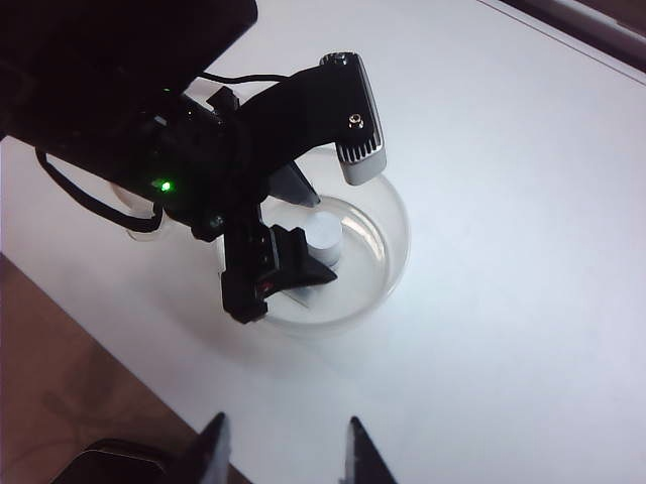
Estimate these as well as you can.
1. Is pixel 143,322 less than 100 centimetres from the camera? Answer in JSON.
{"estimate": true}
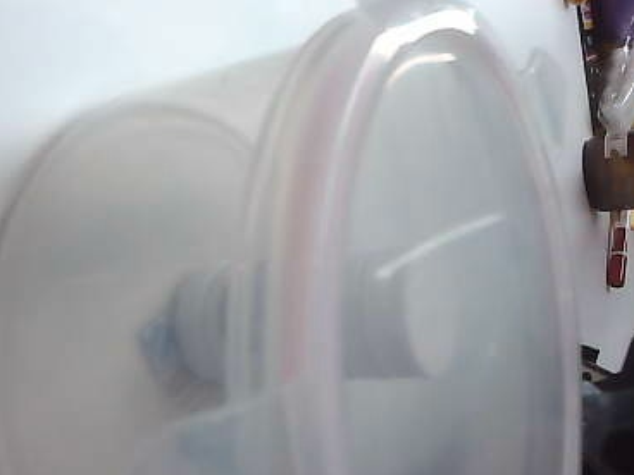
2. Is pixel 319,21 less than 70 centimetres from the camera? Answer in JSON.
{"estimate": true}
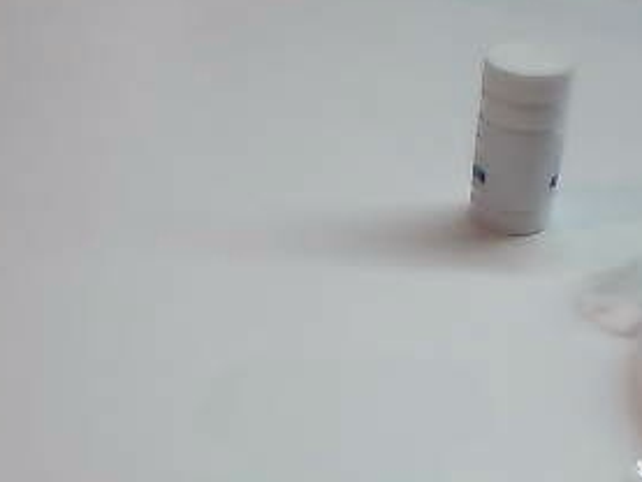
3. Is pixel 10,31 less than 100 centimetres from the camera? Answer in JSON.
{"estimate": true}
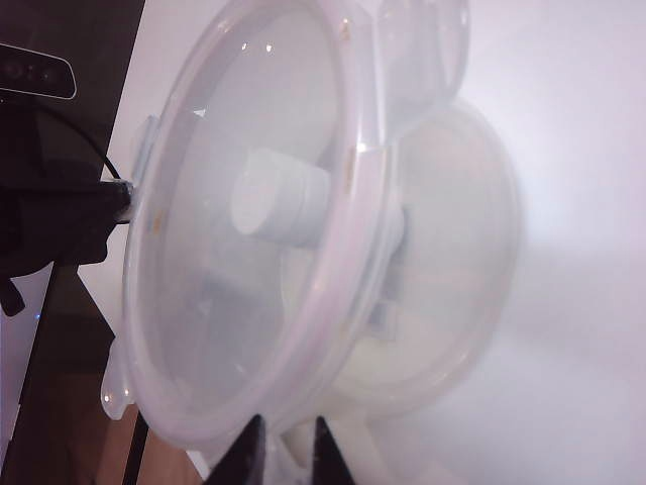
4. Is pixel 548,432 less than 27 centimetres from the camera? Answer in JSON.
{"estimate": true}
